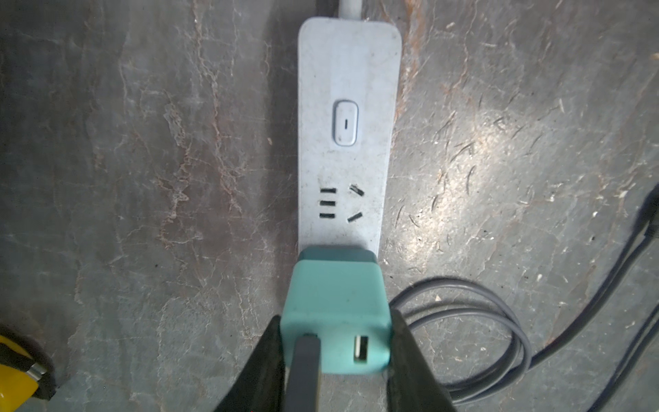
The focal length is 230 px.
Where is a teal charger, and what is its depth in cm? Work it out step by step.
Position in the image: (337, 305)
Endpoints: (283, 309), (390, 312)
Size in the image = √((390 − 283)² + (312 − 309)²) = 107 px
True size ≈ 3.8 cm
Depth = focal length × true size / size in the image = 230 × 3.8 / 107 = 8.2 cm
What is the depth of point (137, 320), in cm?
16.6
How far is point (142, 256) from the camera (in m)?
0.15
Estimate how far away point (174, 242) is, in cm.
14.7
